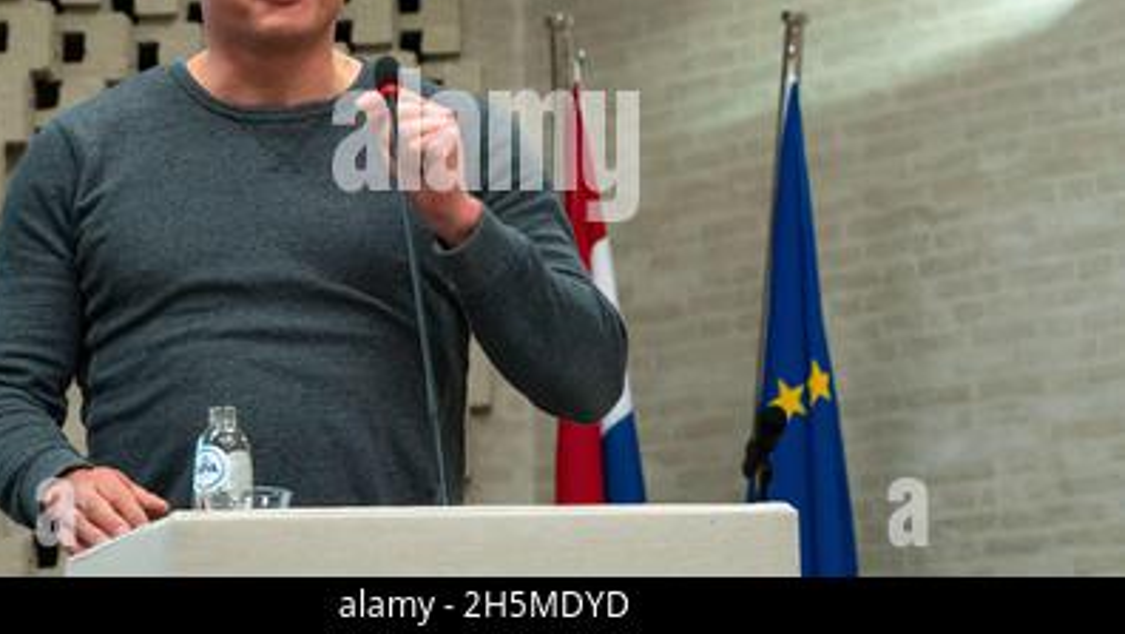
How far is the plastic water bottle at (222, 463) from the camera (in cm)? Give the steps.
Opposite edges: (223, 405), (222, 508)
True size ≈ 9.6 cm
Size in the image = √((223 − 222)² + (508 − 405)²) = 103 px
Focal length ≈ 4780 px
Distance = focal length × true size ÷ size in the image = 4780 × 9.6 ÷ 103 = 445.5 cm
